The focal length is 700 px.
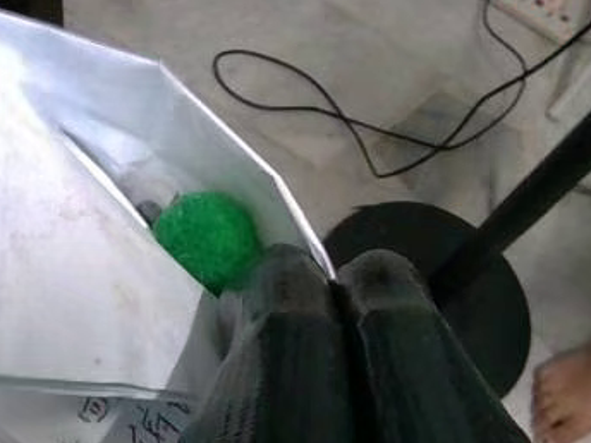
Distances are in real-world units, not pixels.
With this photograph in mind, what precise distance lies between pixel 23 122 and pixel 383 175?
87.4 centimetres

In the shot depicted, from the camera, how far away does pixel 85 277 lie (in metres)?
0.102

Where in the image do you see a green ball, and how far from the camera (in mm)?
(205,237), 114 mm

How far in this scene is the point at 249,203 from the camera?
0.114m

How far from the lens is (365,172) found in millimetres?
961

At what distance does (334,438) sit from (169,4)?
3.388 ft

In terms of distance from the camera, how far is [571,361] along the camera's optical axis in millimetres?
872

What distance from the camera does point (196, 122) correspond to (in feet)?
0.392

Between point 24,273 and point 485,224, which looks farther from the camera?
point 485,224

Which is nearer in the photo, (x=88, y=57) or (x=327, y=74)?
(x=88, y=57)

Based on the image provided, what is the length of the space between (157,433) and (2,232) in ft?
0.132

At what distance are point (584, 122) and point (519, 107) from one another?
50.8 centimetres

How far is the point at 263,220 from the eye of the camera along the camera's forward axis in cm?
11.1

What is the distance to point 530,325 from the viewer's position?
88.8 cm

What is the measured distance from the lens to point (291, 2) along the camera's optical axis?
1.081 m

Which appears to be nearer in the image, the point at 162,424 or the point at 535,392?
the point at 162,424

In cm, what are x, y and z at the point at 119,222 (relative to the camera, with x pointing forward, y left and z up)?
(10.9, 2.8, 0.0)

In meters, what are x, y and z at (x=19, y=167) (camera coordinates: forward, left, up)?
(0.104, 0.042, 0.008)
